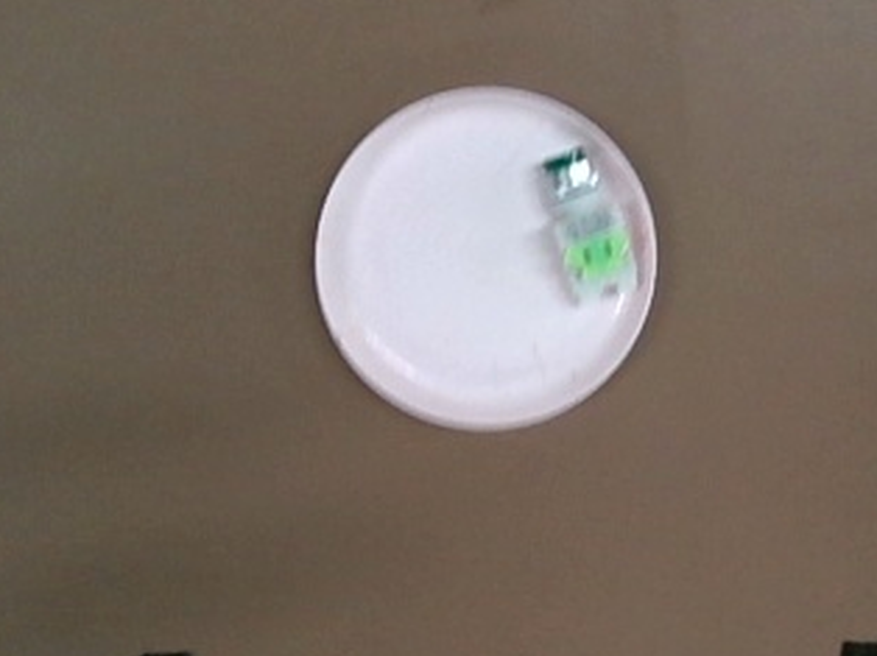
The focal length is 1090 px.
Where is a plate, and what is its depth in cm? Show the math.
Position in the image: (448, 302)
Opposite edges: (487, 87), (487, 428)
Apparent span = 428 − 87 = 341 px
Actual span ≈ 18.9 cm
Distance from the camera = focal length × actual span ÷ apparent span = 1090 × 18.9 ÷ 341 = 60.4 cm
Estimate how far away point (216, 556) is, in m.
0.61
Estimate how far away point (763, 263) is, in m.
0.62
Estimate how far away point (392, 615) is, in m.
0.62
